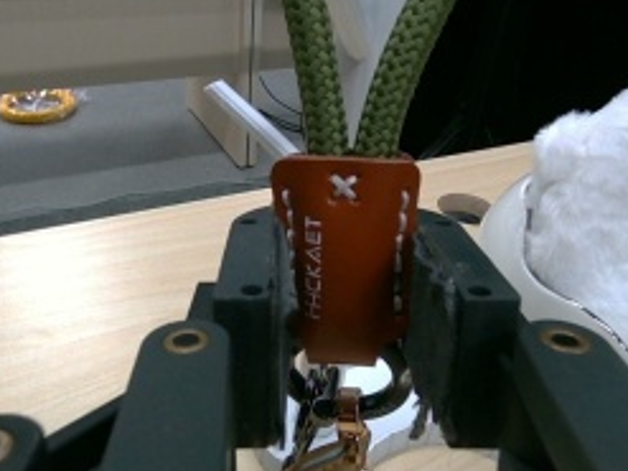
Okay, the spot at pixel <125, 184> versus the brown leather key tag seen at <344, 253>: which one's closer to the camera? The brown leather key tag seen at <344, 253>.
What's the distance between the spot at pixel <125, 184> and the brown leather key tag seen at <344, 253>? 175.7 centimetres.
What's the distance to the spot at pixel <591, 126> from the camera position? 22.6 centimetres.
What's the range from the camera to the spot at pixel <67, 80>? 144.1 centimetres.
Estimate the extra distance from the camera to the spot at pixel <77, 176> compared with the spot at pixel <250, 390>. 166.6 centimetres.
